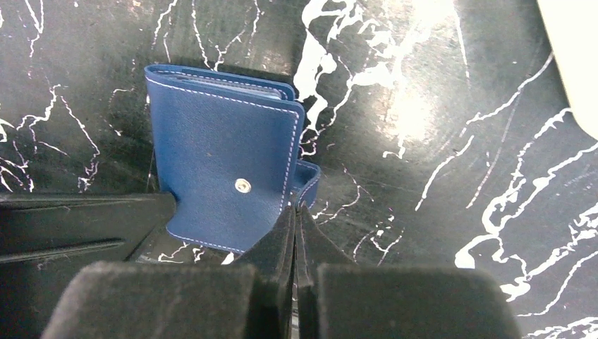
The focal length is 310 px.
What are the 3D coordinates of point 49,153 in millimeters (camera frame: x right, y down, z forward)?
(-158, -12, 191)

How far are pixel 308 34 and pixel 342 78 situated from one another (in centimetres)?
2.6

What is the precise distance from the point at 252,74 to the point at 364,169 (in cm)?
8.0

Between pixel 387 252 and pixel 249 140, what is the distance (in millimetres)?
125

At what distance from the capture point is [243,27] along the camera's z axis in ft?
0.461

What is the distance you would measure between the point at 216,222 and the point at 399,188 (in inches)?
4.30

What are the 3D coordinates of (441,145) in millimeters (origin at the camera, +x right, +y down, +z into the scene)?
(76, -14, 163)

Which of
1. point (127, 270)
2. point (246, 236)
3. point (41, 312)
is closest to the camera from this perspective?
point (127, 270)

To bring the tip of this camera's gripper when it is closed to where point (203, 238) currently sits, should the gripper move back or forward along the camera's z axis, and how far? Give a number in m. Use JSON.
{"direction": "forward", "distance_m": 0.039}

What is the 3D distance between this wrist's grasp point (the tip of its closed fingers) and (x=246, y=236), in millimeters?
46

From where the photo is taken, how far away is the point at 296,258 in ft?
0.276

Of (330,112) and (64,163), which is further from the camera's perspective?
(64,163)

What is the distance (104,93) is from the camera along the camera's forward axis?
165mm

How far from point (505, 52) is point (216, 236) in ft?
0.580

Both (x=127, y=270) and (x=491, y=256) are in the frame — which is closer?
(x=127, y=270)

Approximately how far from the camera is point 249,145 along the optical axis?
0.149 meters

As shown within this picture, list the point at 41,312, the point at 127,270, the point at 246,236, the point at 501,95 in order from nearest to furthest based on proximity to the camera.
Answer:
the point at 127,270 → the point at 41,312 → the point at 501,95 → the point at 246,236

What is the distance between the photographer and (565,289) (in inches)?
8.29

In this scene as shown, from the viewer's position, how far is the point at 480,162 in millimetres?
166

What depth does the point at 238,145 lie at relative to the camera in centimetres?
15.0

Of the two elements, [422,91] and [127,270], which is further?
[422,91]

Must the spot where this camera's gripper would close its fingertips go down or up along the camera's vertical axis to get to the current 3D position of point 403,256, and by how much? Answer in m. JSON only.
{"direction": "down", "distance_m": 0.039}

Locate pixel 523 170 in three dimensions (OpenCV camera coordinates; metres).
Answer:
(0.123, -0.001, 0.166)

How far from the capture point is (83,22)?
14.6cm

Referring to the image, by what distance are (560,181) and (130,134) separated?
0.245m

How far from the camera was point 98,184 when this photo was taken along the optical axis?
0.658ft

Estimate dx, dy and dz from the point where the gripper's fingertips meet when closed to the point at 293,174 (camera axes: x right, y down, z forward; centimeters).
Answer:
(0.5, -1.7, 0.7)
